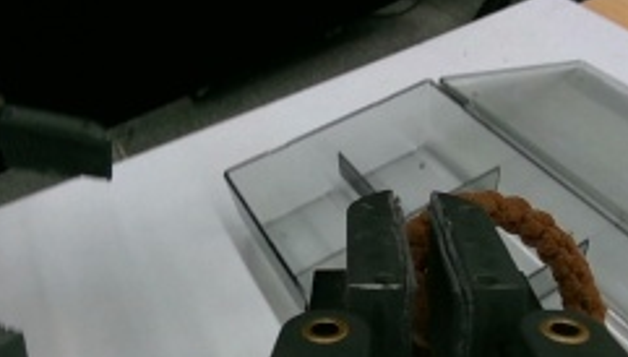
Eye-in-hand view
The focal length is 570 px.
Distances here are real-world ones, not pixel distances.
**Question:** how far apart point (407, 6) and point (616, 74)
Use a full sentence.
**Answer:** As the crow flies, point (407, 6) to point (616, 74) is 1444 millimetres.

**Question:** how far is it point (350, 66) to point (40, 160)
Use a full sentence.
**Answer:** A straight line from point (350, 66) to point (40, 160) would be 1349 millimetres long.

**Question:** Could you estimate how far point (97, 235) is from the camera? Use a full sentence.
**Answer:** The distance from the camera to point (97, 235) comes out to 328 millimetres.

**Question:** What's the z-distance of point (574, 27) from the camera? Use a full sentence.
**Answer:** The camera is separated from point (574, 27) by 398 millimetres.

**Question:** Determine whether point (407, 6) is located at a distance greater than 1400 millimetres from the camera.
**Answer:** yes

